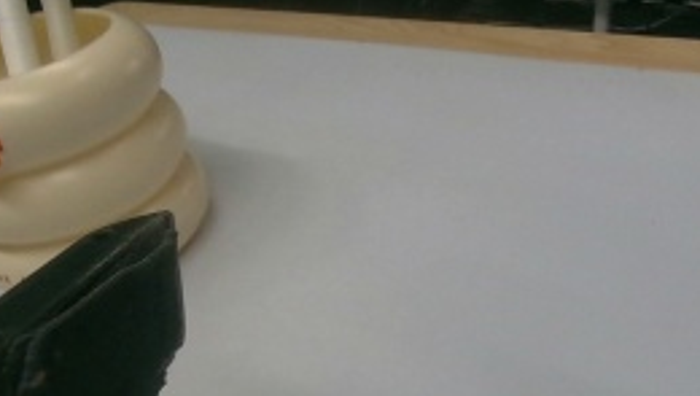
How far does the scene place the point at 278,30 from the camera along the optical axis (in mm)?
551

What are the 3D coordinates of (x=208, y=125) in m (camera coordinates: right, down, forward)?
(-0.087, -0.045, 0.375)

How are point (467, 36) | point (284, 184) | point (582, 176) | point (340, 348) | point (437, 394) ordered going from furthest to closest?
point (467, 36)
point (284, 184)
point (582, 176)
point (340, 348)
point (437, 394)

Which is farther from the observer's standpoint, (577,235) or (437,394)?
(577,235)

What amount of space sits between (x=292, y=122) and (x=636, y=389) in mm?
245

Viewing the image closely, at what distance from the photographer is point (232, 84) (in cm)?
42.0

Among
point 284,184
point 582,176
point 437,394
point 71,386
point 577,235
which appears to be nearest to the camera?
point 71,386

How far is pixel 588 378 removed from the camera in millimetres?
187

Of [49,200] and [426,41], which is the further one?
[426,41]

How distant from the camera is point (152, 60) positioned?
0.794 feet

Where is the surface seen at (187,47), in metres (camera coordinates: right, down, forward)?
(-0.132, -0.123, 0.493)

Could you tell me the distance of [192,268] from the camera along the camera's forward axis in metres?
0.267

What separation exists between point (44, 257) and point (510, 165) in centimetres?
21.0

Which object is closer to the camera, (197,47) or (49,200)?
(49,200)

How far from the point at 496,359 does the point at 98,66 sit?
178 mm

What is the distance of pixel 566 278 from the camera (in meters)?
0.223

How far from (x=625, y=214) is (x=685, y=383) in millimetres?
88

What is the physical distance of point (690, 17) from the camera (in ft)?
5.614

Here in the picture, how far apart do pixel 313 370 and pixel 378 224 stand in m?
0.081

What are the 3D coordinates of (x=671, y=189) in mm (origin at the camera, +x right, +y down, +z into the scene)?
(147, -4, 255)

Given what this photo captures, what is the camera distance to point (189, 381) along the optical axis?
0.711 ft

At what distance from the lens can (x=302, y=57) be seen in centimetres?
44.0
